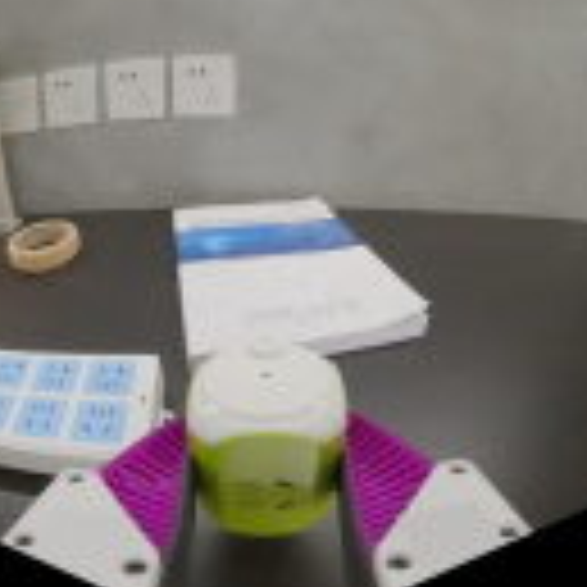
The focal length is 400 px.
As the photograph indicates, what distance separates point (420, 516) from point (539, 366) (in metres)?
0.312

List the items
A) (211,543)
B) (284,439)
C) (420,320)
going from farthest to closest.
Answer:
1. (420,320)
2. (211,543)
3. (284,439)

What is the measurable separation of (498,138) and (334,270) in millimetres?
434

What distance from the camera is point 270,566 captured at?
7.05 inches

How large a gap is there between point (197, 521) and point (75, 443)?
0.278ft

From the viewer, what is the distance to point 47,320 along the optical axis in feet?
1.110

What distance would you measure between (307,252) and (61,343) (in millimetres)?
272

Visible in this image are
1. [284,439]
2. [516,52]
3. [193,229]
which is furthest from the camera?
[516,52]

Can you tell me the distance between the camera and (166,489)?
0.099 meters

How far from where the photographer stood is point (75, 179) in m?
0.532

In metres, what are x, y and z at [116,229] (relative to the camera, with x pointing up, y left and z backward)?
(0.086, 0.247, -0.514)

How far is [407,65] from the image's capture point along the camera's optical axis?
20.13 inches

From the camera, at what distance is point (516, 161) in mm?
615

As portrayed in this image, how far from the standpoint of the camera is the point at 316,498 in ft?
0.422

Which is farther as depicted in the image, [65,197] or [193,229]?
[65,197]

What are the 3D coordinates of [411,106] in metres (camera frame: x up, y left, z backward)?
(0.280, -0.189, -0.546)

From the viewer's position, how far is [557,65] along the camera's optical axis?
1.712 feet

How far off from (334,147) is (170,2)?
0.325 meters

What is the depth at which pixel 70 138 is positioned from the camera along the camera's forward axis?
1.630ft

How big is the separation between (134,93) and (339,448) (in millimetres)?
539

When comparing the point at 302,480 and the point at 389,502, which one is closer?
the point at 389,502

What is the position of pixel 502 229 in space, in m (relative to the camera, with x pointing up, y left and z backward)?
(0.097, -0.351, -0.591)
